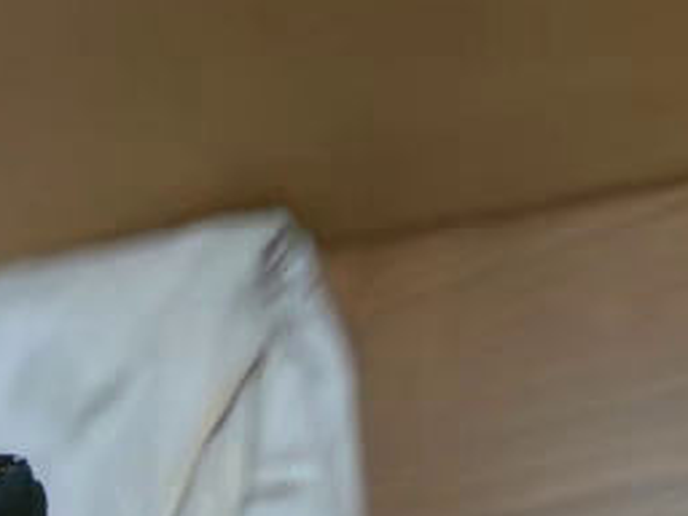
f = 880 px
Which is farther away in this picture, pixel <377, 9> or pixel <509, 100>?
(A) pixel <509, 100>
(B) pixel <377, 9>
(A)
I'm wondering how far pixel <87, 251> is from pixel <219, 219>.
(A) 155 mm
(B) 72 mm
(B)
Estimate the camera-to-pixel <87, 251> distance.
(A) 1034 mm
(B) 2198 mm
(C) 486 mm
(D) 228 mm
(C)
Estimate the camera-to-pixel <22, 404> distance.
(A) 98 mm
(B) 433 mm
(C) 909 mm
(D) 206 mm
(B)
